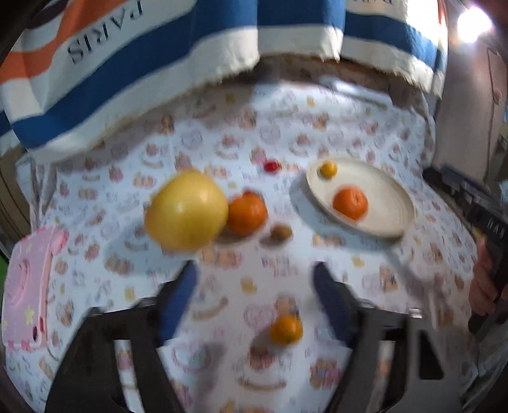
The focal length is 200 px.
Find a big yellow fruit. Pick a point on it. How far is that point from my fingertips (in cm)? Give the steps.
Where the fingertips would meet: pixel (252, 262), depth ≈ 13.1 cm
Big yellow fruit: pixel (187, 214), depth ≈ 16.4 cm
Forward = object depth - fingertip depth = 16.4 - 13.1 = 3.3 cm
Right of the fingertips ≈ -5.7 cm
Down from the fingertips ≈ -3.3 cm
Total distance = sqrt(forward^2 + right^2 + down^2) = sqrt(3.3^2 + (-5.7)^2 + (-3.3)^2) = 7.4 cm
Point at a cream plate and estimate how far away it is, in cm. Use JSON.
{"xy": [390, 214], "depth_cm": 26.0}
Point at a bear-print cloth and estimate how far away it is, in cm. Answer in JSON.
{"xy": [223, 131], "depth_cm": 29.4}
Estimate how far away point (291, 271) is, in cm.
20.1
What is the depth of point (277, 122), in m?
0.303
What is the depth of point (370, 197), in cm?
28.8
